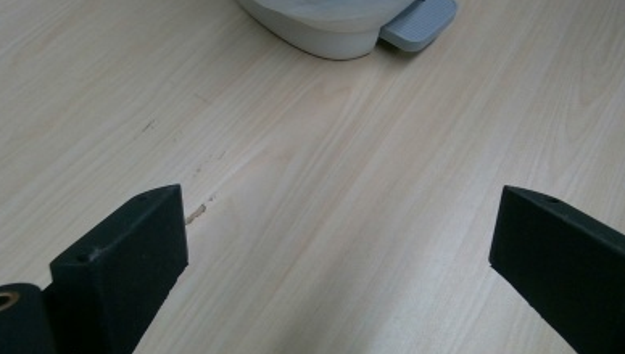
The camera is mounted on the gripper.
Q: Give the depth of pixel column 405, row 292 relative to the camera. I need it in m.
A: roughly 0.218 meters
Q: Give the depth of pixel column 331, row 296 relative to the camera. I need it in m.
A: roughly 0.216 meters
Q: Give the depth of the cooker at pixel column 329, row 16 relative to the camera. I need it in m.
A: roughly 0.242 meters
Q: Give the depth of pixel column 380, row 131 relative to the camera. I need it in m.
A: roughly 0.271 meters
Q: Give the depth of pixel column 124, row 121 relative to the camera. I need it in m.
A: roughly 0.267 meters
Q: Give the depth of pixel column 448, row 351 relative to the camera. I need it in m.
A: roughly 0.203 meters
